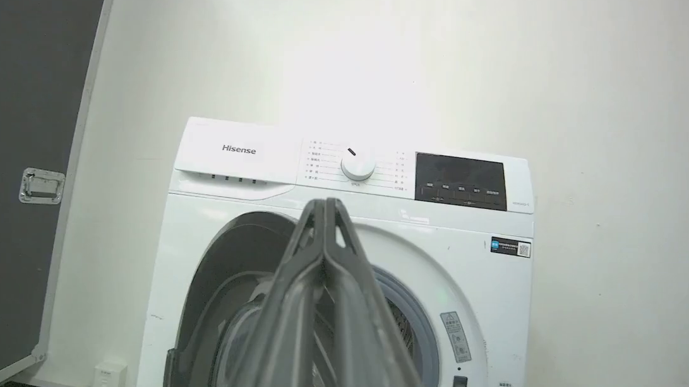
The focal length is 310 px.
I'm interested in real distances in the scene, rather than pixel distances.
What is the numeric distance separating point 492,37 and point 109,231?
1.461 m

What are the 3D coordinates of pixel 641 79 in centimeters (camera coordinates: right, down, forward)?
(106.6, -40.8, 108.0)

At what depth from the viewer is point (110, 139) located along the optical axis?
99.1 centimetres

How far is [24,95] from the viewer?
755 mm

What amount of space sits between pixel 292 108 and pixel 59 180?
780 millimetres

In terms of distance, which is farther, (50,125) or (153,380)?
(50,125)

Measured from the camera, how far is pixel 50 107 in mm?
840

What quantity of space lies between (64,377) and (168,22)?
1.251 meters

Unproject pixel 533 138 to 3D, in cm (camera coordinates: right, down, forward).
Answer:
(64.0, -18.5, 105.2)

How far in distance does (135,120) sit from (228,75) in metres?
0.348

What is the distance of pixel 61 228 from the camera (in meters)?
0.954

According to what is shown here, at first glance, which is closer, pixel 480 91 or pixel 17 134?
pixel 17 134

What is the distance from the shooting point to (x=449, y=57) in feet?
3.473

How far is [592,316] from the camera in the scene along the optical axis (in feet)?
3.405

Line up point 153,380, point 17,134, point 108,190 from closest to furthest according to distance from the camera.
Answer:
point 153,380 < point 17,134 < point 108,190

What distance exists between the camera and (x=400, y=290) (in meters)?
0.497

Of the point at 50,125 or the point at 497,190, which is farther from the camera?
the point at 50,125

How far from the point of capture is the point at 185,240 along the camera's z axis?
472 mm

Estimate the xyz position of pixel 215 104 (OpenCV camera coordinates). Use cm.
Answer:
(-43.7, -29.9, 101.7)

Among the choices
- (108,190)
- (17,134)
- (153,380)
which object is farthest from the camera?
(108,190)

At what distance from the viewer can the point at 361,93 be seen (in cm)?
103.3

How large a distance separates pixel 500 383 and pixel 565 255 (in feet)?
2.475

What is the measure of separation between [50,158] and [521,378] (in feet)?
4.260
